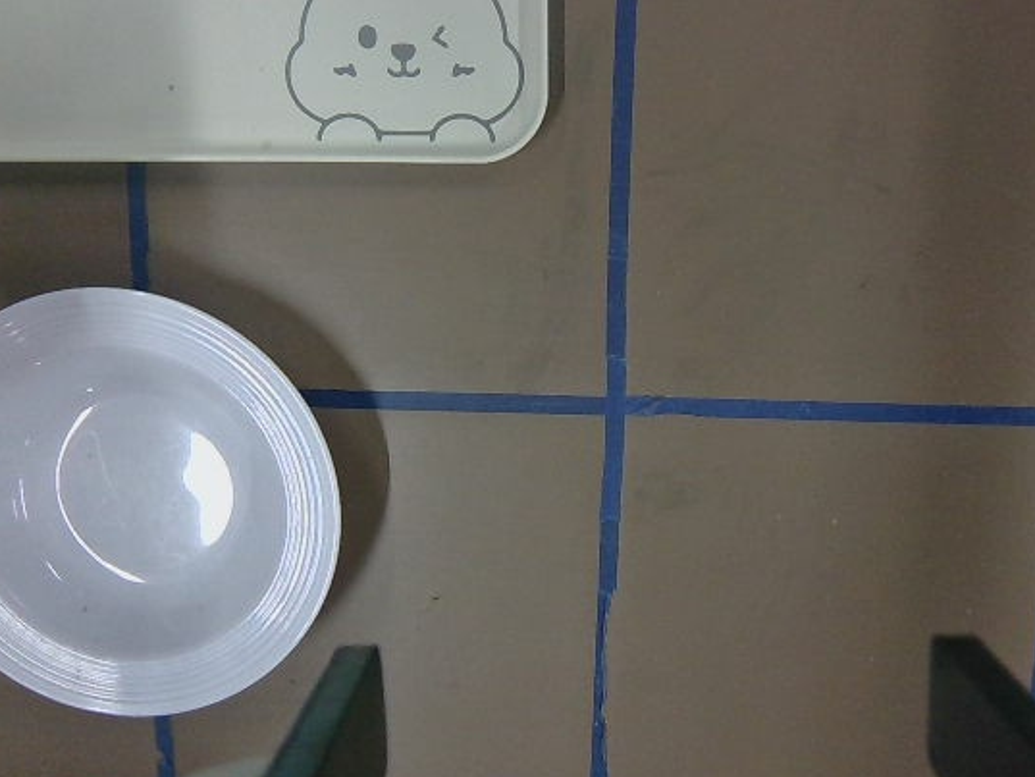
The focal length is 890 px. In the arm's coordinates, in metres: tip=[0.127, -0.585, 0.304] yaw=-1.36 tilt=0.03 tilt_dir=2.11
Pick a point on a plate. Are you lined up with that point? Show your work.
Plate: at (153, 502)
Spot straight below the gripper: (624, 389)
Gap right in the picture: about -0.253 m
Gap up in the picture: about -0.057 m
Picture right, in the arm's axes = (cos(yaw), sin(yaw)) = (cos(-1.36), sin(-1.36)) = (0.209, -0.978)
Picture up, in the arm's axes = (-sin(yaw), cos(yaw)) = (0.978, 0.209)
Move = gap right * picture right + gap up * picture up = -0.253 * (0.209, -0.978) + (-0.057) * (0.978, 0.209) = (-0.109, 0.236) m
Target = tip + move = (0.127, -0.585) + (-0.109, 0.236) = (0.018, -0.349) m
Length of the move = sqrt((-0.109)^2 + 0.236^2) = 0.260 m
Lined up (within 0.02 m)? 0.260 >= 0.02, so no
